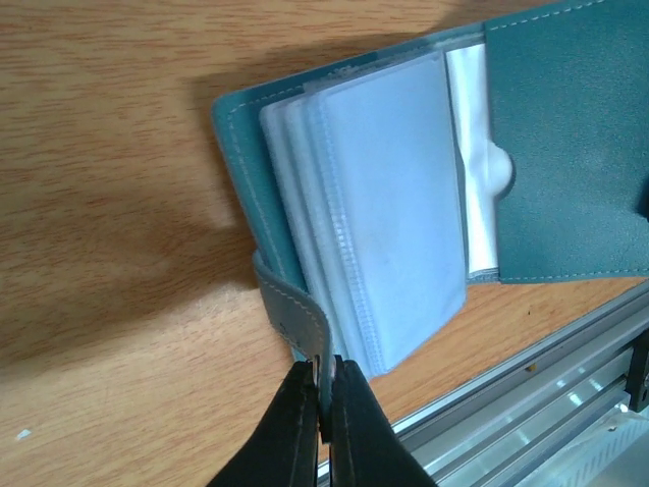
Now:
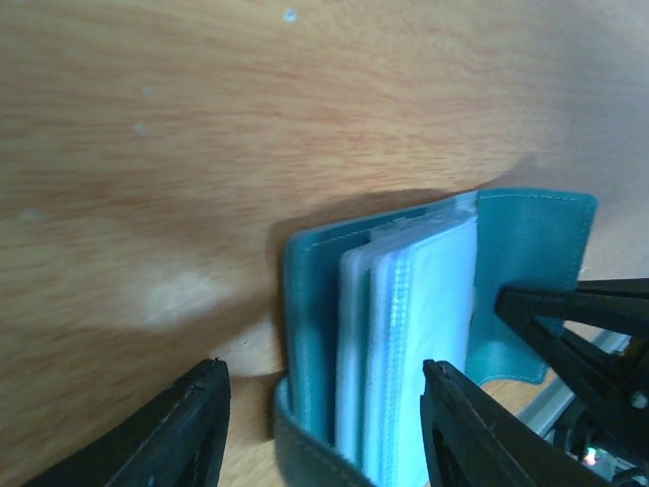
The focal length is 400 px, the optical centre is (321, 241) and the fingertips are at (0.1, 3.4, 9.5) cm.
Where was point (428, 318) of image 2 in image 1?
[377, 170]
